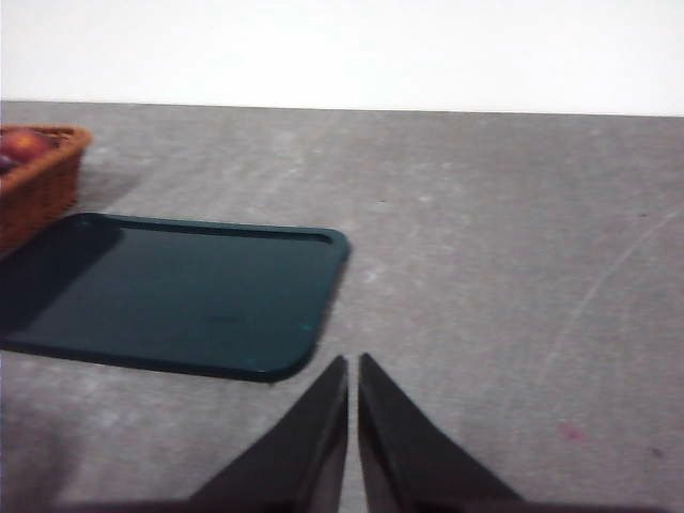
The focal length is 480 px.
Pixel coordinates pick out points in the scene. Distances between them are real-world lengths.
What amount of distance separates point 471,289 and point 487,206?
12.8 centimetres

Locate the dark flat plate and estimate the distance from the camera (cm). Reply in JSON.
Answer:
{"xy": [183, 290], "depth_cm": 34.6}

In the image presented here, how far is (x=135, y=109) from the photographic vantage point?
2.429ft

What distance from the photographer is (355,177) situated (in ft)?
1.66

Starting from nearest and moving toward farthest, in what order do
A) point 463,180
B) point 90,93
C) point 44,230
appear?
1. point 44,230
2. point 463,180
3. point 90,93

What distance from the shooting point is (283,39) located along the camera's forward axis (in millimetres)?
670

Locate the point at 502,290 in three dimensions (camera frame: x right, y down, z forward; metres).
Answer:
(0.106, 0.024, 0.336)

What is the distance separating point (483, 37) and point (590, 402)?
0.51 meters

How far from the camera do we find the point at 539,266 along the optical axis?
0.36 metres

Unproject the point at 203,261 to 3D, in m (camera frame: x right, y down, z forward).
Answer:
(-0.115, 0.005, 0.378)

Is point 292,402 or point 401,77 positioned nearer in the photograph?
point 292,402

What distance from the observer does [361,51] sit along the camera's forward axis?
2.154ft

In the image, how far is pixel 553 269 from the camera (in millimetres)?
355

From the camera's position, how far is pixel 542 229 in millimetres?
403

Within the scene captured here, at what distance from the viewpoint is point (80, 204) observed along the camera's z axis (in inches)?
18.70

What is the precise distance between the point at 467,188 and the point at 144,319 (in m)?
0.31

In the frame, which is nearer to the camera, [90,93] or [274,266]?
[274,266]

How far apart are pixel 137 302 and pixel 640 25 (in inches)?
24.74
